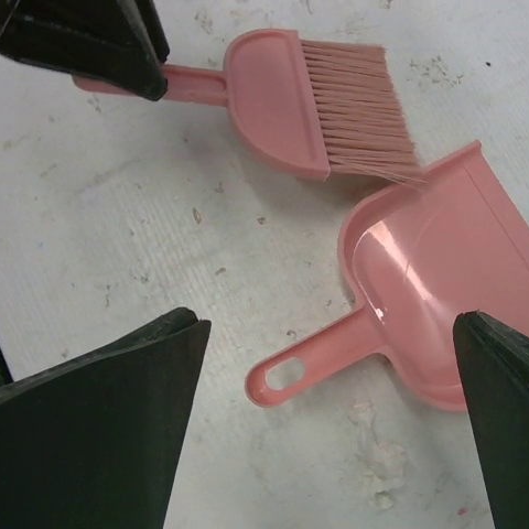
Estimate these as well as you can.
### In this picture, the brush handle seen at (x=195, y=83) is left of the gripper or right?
left

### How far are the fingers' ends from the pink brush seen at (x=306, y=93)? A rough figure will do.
approximately 19 cm

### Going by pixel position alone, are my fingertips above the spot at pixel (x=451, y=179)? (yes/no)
no

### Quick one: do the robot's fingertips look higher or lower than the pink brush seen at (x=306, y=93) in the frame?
lower

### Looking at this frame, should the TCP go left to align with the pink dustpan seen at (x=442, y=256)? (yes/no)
no

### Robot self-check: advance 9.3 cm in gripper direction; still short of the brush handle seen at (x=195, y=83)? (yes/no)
yes

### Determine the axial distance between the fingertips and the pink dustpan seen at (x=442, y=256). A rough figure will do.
approximately 12 cm

